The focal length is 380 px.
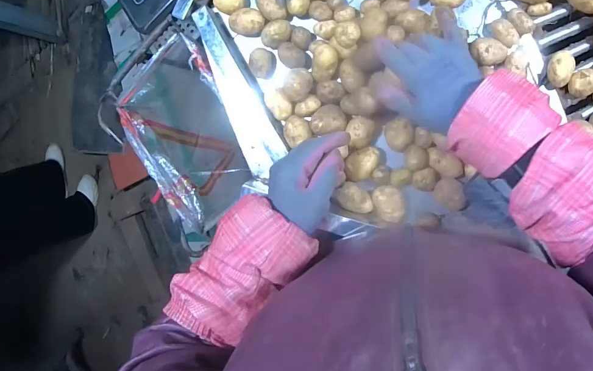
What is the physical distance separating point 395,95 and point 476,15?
0.640 feet

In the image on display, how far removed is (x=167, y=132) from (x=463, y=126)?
592mm

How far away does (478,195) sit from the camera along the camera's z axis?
17.29 inches

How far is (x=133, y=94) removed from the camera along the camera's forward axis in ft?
1.880

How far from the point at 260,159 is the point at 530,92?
1.136 feet

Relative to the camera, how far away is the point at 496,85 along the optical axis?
0.977ft

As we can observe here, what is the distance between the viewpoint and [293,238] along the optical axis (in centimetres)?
39.0

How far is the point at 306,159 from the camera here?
39.6cm

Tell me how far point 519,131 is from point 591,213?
0.101 m

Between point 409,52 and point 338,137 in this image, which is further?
point 338,137

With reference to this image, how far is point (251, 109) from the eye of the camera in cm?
48.5

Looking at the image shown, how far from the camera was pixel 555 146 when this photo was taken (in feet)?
0.902

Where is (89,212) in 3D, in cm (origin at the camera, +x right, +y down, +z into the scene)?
(-94.8, 15.7, 150.9)

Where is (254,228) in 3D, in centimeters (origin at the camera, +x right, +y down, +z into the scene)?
(-4.4, 4.4, 38.4)

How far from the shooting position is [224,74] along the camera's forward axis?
48.5cm

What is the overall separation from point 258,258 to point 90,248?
1.532m

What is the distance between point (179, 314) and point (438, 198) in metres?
0.339

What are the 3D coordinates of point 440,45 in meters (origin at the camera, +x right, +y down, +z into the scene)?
(0.146, -0.144, 0.346)

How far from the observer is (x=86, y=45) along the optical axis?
133.3 cm
